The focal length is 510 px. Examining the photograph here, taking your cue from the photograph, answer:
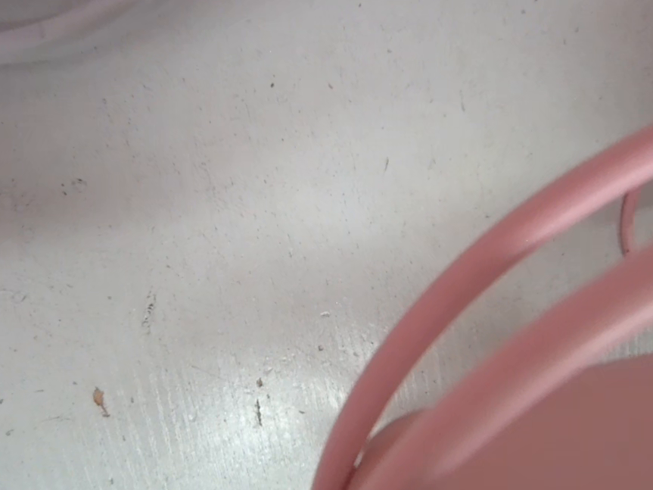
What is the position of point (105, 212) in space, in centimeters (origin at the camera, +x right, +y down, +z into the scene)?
(-7.3, -1.0, 16.7)

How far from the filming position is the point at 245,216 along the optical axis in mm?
177

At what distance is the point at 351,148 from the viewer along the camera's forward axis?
0.597 ft

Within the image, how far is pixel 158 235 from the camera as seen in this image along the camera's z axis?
0.563ft

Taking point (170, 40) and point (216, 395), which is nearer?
point (170, 40)

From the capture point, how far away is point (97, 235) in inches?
6.60

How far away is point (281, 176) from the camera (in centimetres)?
17.8

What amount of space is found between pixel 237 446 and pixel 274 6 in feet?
0.480

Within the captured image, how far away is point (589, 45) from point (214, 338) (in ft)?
0.563

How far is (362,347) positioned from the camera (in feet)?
0.640

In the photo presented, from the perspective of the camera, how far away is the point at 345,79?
0.583 ft

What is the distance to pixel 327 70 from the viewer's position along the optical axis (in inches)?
6.93

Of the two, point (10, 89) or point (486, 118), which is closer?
point (10, 89)

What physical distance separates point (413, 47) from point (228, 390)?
0.132 meters

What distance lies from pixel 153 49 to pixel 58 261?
71 millimetres

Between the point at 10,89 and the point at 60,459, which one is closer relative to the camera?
the point at 10,89

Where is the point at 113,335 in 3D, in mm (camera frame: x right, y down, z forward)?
(-74, 30, 173)

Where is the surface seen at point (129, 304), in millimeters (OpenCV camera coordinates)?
(-68, 20, 173)

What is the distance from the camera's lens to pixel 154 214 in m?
0.170

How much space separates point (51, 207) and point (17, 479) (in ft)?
0.303

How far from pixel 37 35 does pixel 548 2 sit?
0.559 feet
